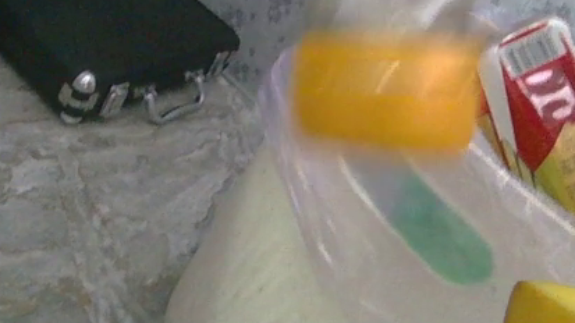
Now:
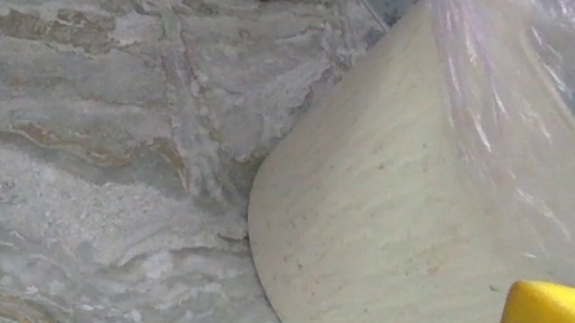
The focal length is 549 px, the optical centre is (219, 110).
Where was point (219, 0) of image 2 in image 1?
[115, 132]
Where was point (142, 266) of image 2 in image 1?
out of view
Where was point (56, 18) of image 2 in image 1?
out of view
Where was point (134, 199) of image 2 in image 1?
out of view
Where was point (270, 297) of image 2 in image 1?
out of view
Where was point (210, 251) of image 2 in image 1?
out of view
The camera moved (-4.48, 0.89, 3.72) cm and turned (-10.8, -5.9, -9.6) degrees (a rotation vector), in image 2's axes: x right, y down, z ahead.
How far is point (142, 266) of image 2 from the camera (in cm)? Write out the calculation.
Same point in image 1: out of view, so can't triangulate
Depth by eye: about 35.6 cm
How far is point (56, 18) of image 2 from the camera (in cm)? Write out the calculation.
Same point in image 1: out of view, so can't triangulate
Depth by eye: about 43.2 cm
